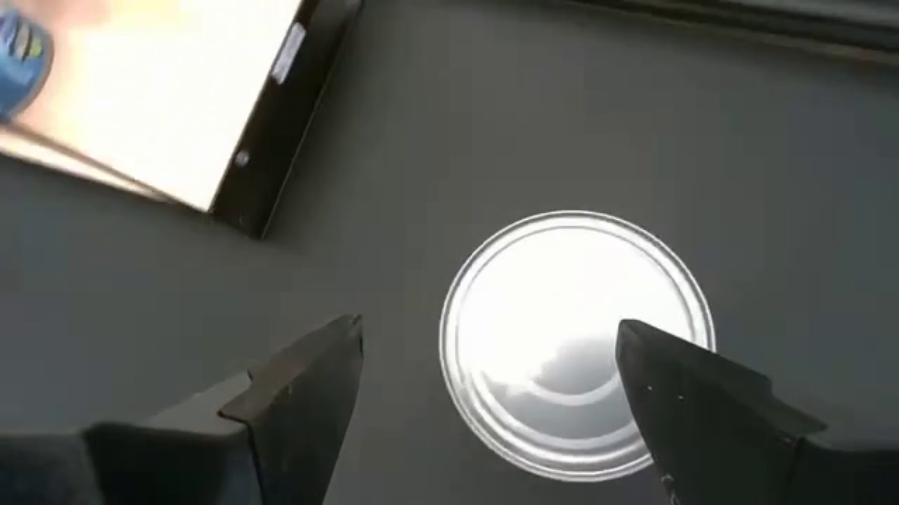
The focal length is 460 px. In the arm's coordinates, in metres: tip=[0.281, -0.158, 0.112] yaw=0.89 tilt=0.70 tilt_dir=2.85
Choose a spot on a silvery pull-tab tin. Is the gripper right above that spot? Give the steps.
Silvery pull-tab tin: at (572, 272)
Spot straight below the gripper: (522, 348)
Offset right in the image ≈ 0.017 m
Offset up in the image ≈ 0.024 m
Image right, in the arm's axes = (cos(yaw), sin(yaw)) = (cos(0.89), sin(0.89)) = (0.629, 0.777)
Image up, in the arm's axes = (-sin(yaw), cos(yaw)) = (-0.777, 0.629)
Move = offset right × image right + offset up × image up = 0.017 × (0.629, 0.777) + 0.024 × (-0.777, 0.629) = (-0.008, 0.028) m
New position = tip + move = (0.281, -0.158) + (-0.008, 0.028) = (0.273, -0.130) m
Distance to move = √((-0.008)² + 0.028²) = 0.029 m
Lined up (within 0.02 m)? 0.029 ≥ 0.02, so no
